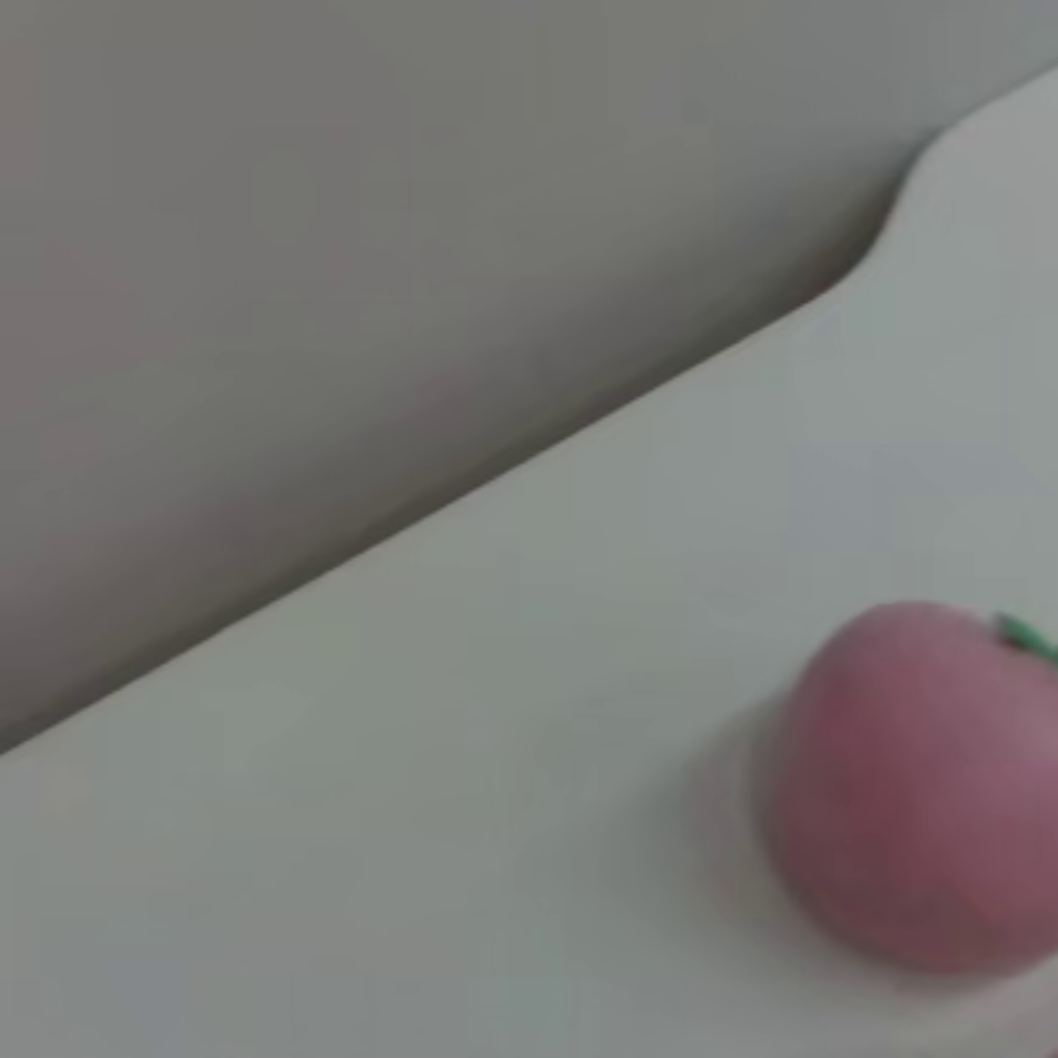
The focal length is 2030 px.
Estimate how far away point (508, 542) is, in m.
0.422
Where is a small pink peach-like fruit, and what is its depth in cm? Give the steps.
Pixel: (962, 789)
Edges: (869, 955), (1044, 663)
Span in pixels = √((1044 - 869)² + (955 - 663)²) = 340 px
Physical span ≈ 5.7 cm
Depth = focal length × physical span / span in pixels = 2030 × 5.7 / 340 = 34.0 cm
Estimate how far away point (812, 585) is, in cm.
40.3
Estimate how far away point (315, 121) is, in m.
0.369
